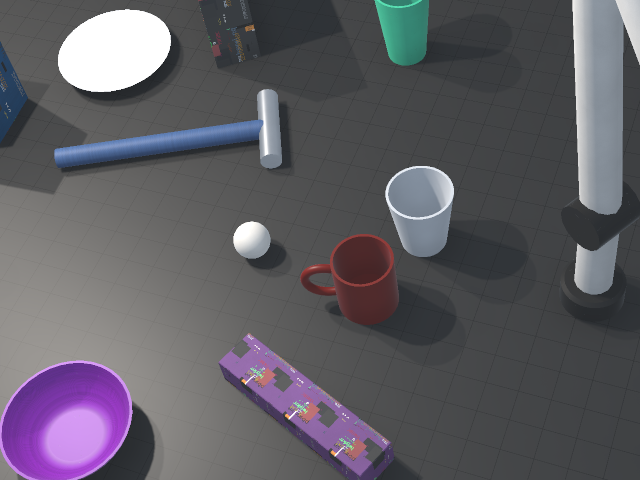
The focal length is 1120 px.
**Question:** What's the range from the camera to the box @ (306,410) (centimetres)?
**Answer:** 114

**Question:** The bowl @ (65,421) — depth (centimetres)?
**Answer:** 121

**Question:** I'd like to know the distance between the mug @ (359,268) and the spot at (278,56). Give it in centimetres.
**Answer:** 38

